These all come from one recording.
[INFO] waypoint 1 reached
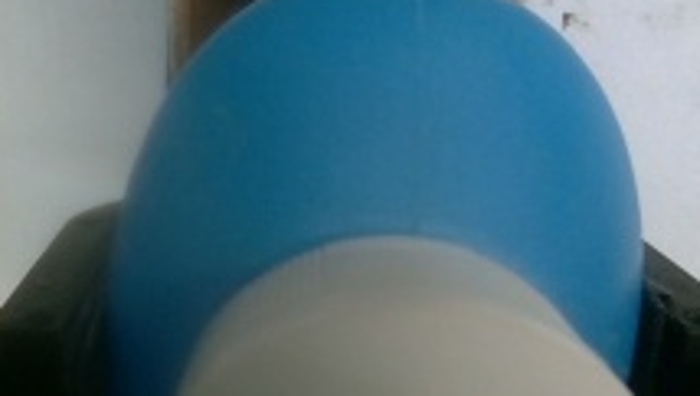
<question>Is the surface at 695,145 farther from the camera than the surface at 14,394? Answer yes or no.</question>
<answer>Yes.</answer>
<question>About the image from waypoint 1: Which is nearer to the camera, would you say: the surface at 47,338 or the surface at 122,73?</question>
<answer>The surface at 47,338.</answer>
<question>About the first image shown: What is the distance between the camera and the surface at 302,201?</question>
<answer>7 cm.</answer>
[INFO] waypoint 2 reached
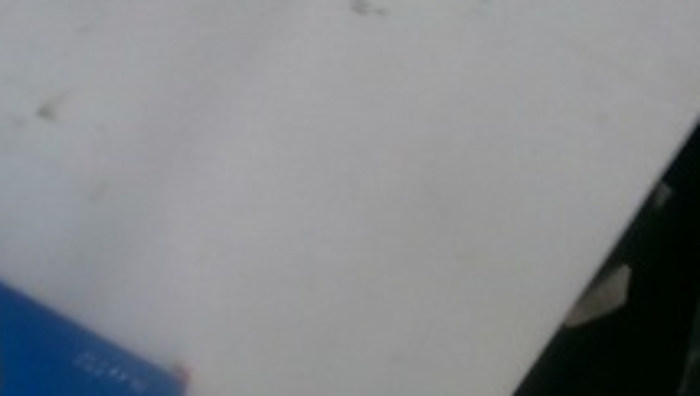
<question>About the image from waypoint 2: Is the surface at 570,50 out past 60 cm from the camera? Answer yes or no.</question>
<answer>No.</answer>
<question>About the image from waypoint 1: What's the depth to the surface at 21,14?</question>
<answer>35 cm.</answer>
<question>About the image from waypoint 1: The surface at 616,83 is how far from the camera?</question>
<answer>38 cm.</answer>
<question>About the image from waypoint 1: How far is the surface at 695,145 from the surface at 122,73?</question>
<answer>30 cm.</answer>
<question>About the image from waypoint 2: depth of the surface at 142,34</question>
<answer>30 cm.</answer>
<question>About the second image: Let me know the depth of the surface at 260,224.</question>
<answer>32 cm.</answer>
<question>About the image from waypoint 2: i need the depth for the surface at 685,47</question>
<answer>34 cm.</answer>
